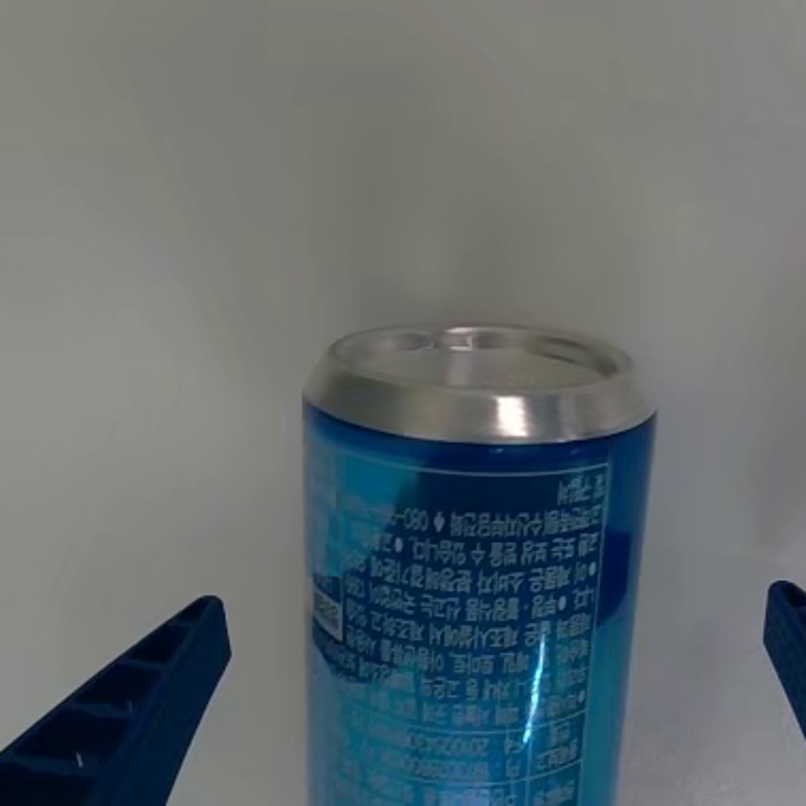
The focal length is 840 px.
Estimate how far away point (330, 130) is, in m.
0.149
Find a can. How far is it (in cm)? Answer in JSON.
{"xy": [475, 545], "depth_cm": 10.5}
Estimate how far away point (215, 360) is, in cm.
16.5
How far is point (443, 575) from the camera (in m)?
0.106
